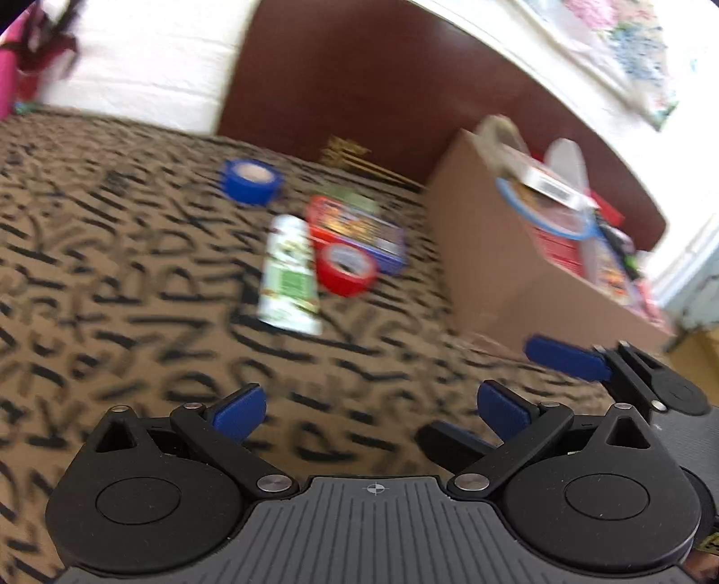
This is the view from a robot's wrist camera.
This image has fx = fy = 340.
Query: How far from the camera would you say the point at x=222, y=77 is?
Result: 323 millimeters
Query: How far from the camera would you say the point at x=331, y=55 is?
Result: 319 millimeters
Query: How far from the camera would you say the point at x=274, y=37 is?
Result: 292 millimeters
